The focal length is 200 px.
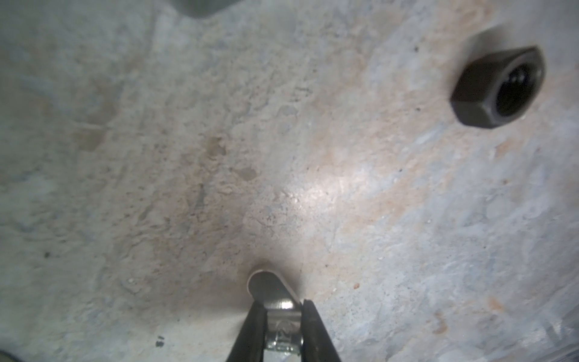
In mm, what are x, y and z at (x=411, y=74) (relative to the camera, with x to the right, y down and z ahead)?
(45, -37, 69)

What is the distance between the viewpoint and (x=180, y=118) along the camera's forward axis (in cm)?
6.1

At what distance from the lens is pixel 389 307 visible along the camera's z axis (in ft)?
0.399

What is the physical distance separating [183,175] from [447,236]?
5.07 inches

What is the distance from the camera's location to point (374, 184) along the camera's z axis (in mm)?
84

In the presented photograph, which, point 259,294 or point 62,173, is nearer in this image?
point 62,173

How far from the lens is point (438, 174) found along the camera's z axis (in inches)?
3.47

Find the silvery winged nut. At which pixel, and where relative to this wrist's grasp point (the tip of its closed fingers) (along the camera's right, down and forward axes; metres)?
(270, 288), offset (-0.003, -0.011, -0.005)

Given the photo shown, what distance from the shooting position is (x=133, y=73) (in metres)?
0.054

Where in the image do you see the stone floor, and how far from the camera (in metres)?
(157, 157), 0.064 metres

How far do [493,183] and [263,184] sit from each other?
11.1 cm

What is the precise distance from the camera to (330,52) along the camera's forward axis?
2.41 inches

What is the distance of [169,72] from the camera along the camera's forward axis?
5.6 centimetres

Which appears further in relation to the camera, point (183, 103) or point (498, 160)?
point (498, 160)

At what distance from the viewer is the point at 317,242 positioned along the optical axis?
9.0cm

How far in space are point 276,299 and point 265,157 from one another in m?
0.059

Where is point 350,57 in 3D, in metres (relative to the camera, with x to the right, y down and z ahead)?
(0.022, -0.039, 0.063)
